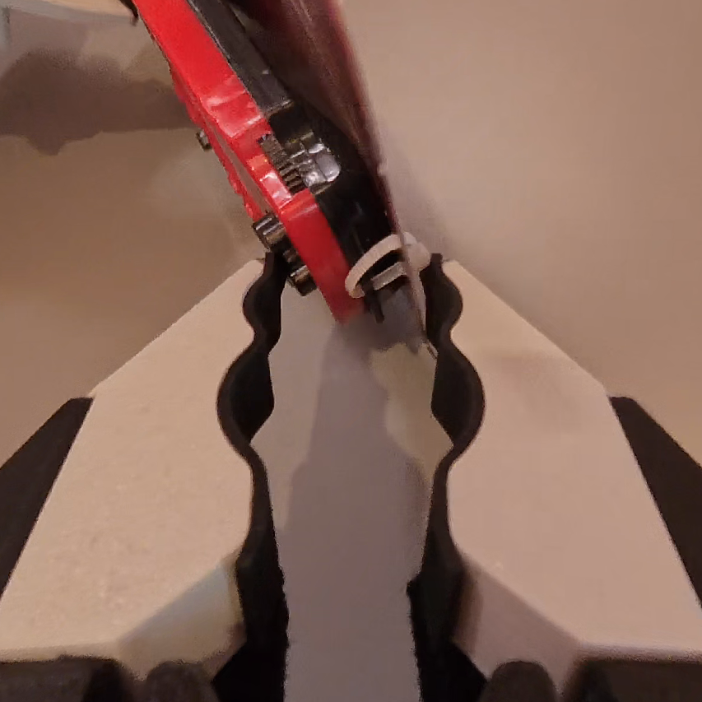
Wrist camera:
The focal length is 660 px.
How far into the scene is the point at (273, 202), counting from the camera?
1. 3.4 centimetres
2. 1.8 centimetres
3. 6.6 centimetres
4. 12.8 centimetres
4
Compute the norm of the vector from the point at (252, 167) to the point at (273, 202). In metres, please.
0.009 metres.
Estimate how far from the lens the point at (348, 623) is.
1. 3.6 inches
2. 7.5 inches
2
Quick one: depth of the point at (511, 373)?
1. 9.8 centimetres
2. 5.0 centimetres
1
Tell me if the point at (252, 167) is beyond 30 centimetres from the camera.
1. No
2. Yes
1
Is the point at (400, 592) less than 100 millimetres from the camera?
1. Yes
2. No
2
